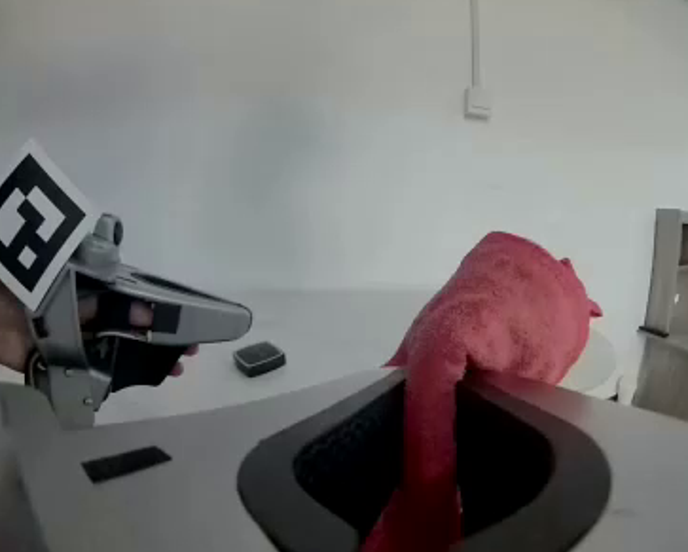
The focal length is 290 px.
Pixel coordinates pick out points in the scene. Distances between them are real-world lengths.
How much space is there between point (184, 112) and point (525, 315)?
945mm

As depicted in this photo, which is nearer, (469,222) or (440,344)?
(440,344)

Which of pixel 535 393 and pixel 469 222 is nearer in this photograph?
pixel 535 393

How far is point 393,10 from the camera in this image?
63.0cm

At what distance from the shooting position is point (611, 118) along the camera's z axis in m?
0.67

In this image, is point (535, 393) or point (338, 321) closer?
point (535, 393)

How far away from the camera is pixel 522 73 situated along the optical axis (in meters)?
0.66

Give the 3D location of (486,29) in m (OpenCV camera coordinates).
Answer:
(0.403, -0.785, 0.623)

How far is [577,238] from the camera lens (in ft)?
2.62

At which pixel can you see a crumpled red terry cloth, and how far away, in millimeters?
(491, 323), 95 millimeters

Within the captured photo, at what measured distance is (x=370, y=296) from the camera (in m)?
0.83

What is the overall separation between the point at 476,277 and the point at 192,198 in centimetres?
86.5

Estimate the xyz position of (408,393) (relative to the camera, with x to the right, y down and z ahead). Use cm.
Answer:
(2.1, 4.2, 9.8)

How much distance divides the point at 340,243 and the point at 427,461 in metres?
0.74

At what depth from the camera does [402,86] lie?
2.279 ft

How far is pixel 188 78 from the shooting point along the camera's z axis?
0.70 meters

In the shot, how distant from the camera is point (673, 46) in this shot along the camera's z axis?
0.51 meters

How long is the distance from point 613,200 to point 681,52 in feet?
3.66
